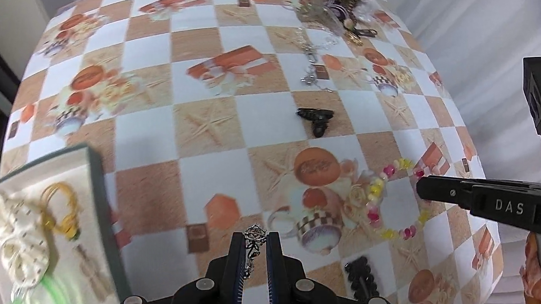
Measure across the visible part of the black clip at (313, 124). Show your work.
Actual size ~ 2.8 cm
Edge pixels: (313, 135), (315, 108)
Size in pixels = sqrt((315 - 313)**2 + (135 - 108)**2) = 27 px
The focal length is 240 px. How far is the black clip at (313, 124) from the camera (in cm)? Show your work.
Depth = focal length * actual size / size in pixels = 240 * 2.8 / 27 = 24.9 cm
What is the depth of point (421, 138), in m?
0.280
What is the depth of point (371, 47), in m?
0.320
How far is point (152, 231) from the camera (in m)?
0.189
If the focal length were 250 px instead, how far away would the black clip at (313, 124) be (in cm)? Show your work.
Depth = focal length * actual size / size in pixels = 250 * 2.8 / 27 = 25.9 cm
